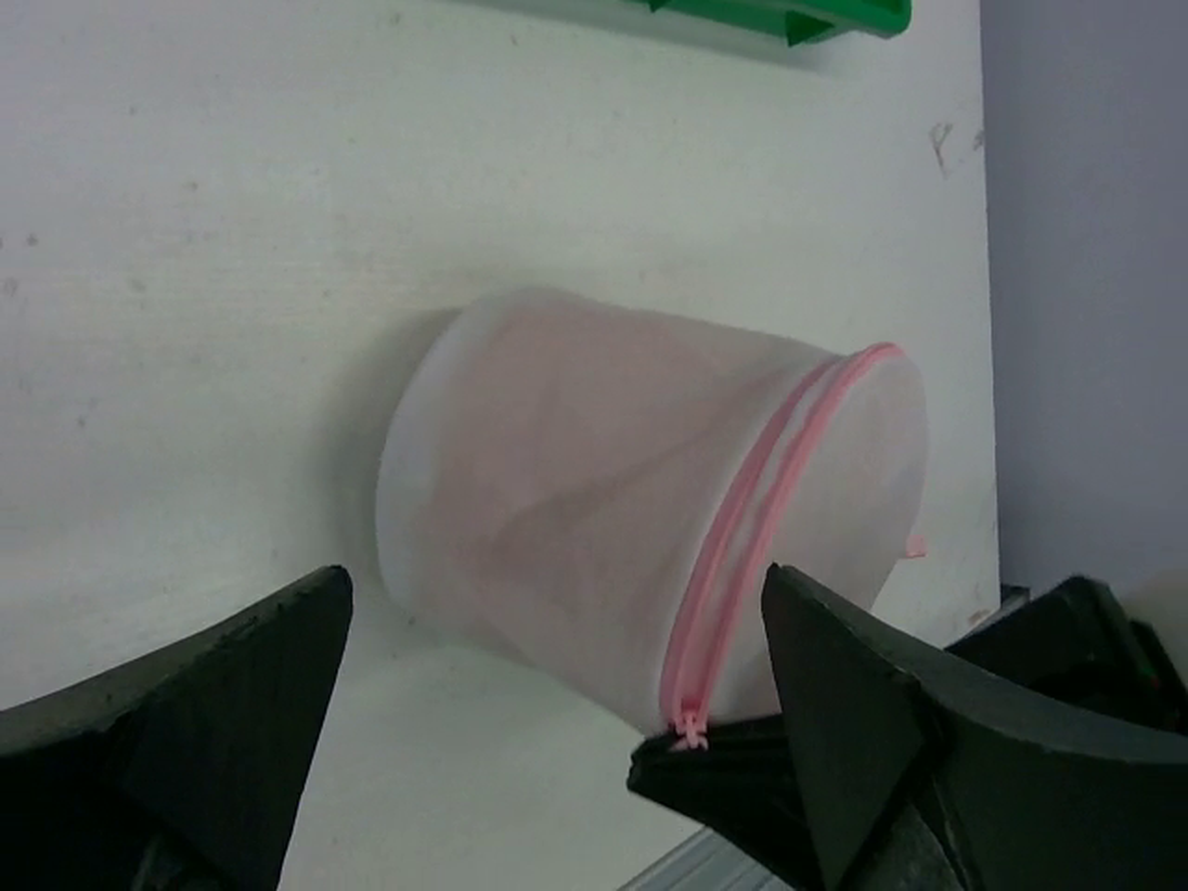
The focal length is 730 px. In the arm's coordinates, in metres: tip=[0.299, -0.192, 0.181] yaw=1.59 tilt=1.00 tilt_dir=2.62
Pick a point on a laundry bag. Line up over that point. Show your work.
Laundry bag: pixel (600, 472)
Going straight down, the gripper lands at: (305, 501)
Offset right in the picture ~ 0.054 m
Offset up in the picture ~ 0.015 m
Picture right, in the arm's axes = (cos(yaw), sin(yaw)) = (cos(1.59), sin(1.59)) = (-0.019, 1.000)
Picture up, in the arm's axes = (-sin(yaw), cos(yaw)) = (-1.000, -0.019)
Move = offset right * picture right + offset up * picture up = 0.054 * (-0.019, 1.000) + 0.015 * (-1.000, -0.019) = (-0.016, 0.054) m
Goal = tip + move = (0.299, -0.192) + (-0.016, 0.054) = (0.283, -0.138) m
Length of the move = sqrt((-0.016)**2 + 0.054**2) = 0.056 m
Lined up to begin with (within 0.02 m)? 0.056 >= 0.02, so no
